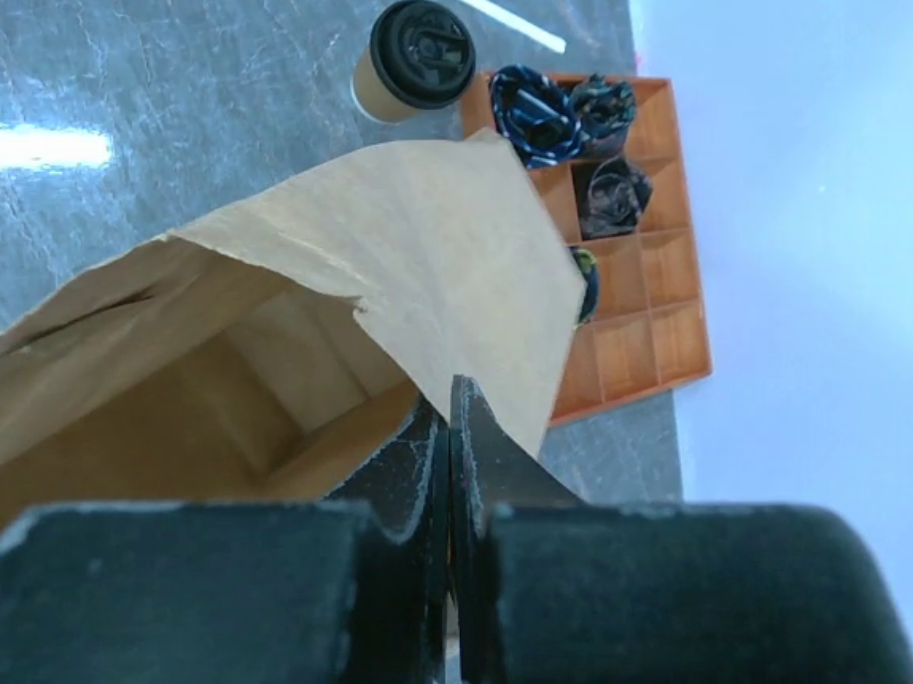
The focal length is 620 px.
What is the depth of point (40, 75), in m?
0.446
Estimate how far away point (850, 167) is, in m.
0.576
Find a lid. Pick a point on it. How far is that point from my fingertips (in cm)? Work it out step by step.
Where the fingertips would meet: at (452, 390), depth ~ 14.9 cm
Lid: at (422, 46), depth ~ 48.7 cm
Forward = object depth - fingertip depth = 48.7 - 14.9 = 33.8 cm
Right of the fingertips ~ -2.8 cm
Down from the fingertips ~ -22.2 cm
Straight-line distance = sqrt(forward**2 + right**2 + down**2) = sqrt(33.8**2 + (-2.8)**2 + (-22.2)**2) = 40.5 cm
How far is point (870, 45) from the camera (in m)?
0.550
